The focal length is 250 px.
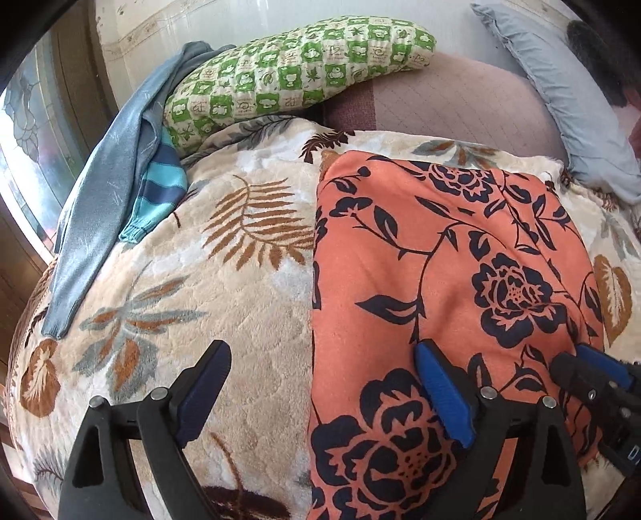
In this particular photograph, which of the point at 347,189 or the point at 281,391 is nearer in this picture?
the point at 281,391

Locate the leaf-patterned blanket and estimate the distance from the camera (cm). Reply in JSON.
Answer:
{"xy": [224, 296], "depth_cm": 18.6}

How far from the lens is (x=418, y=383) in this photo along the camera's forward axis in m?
0.086

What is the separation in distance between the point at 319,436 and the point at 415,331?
0.198ft

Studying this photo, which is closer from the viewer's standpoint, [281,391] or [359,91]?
[281,391]

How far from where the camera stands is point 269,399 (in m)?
0.134

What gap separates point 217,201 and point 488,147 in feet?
1.385

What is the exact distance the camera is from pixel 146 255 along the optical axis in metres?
0.225

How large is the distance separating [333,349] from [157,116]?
0.437m

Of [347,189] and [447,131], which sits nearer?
[347,189]

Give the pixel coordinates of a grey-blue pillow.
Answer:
[569, 92]

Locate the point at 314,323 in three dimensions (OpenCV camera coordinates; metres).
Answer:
(-0.002, 0.022, 0.109)

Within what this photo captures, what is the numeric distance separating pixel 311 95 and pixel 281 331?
1.204 ft

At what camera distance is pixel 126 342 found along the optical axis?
0.517 feet

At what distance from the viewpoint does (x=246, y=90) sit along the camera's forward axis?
29.3 centimetres

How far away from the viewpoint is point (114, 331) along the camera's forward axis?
0.546 ft

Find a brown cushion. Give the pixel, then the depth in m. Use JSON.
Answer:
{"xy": [453, 96], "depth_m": 0.316}

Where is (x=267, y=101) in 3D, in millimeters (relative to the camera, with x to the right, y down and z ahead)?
(-84, -277, 314)

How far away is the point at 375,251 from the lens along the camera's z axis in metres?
0.119

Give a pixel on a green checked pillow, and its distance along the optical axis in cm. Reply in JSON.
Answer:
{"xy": [297, 64], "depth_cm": 27.3}

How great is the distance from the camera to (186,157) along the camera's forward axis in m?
0.357
